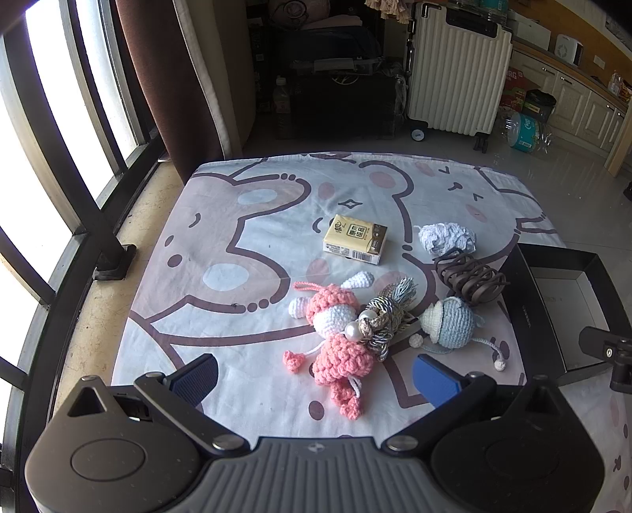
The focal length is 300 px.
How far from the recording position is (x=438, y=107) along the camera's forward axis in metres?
0.829

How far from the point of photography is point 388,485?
47 millimetres

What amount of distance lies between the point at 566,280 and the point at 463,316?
0.908ft

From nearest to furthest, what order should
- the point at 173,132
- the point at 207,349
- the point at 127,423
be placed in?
the point at 127,423 < the point at 207,349 < the point at 173,132

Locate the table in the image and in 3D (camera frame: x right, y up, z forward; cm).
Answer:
(245, 253), at (-9.5, 4.8, 39.4)

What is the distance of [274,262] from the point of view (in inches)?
15.01

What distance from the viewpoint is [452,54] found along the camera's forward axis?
64.9 cm

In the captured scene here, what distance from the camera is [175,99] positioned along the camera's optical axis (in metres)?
0.400

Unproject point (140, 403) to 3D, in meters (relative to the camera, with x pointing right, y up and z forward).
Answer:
(-0.056, -0.037, 0.078)

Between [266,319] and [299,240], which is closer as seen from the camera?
[266,319]

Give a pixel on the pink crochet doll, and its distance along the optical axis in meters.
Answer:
(336, 343), 0.268 meters

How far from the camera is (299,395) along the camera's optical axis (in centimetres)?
28.1

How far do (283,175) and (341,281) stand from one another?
0.833 feet

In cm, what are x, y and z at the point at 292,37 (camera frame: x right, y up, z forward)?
(-6.9, 80.0, 68.5)

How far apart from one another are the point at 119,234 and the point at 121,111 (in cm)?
28.5

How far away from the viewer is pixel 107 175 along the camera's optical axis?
44.5 centimetres

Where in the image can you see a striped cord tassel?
[389,316]

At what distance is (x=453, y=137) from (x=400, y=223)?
866mm

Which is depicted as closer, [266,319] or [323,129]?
[266,319]

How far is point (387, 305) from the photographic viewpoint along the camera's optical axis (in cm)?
28.6
